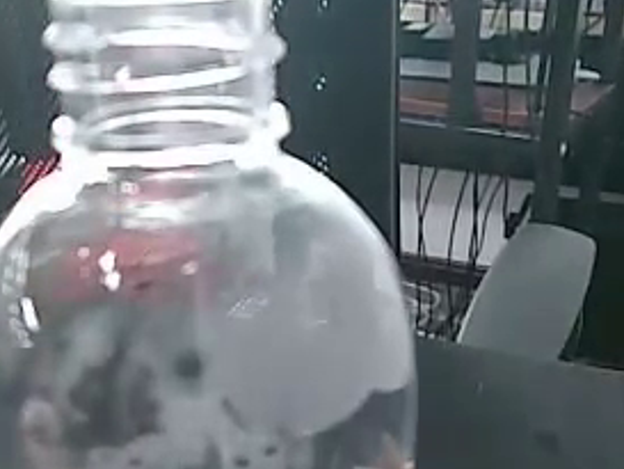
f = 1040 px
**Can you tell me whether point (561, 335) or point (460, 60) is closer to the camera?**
Point (561, 335) is closer to the camera.

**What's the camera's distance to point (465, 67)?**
Depth: 127.6 cm.

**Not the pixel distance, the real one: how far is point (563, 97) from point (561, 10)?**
9.6 cm or so.

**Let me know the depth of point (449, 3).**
The depth is 125.9 cm.

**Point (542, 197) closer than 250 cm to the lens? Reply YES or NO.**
YES

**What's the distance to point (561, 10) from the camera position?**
About 113.5 cm from the camera.

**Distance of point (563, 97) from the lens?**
117.9 cm or so.

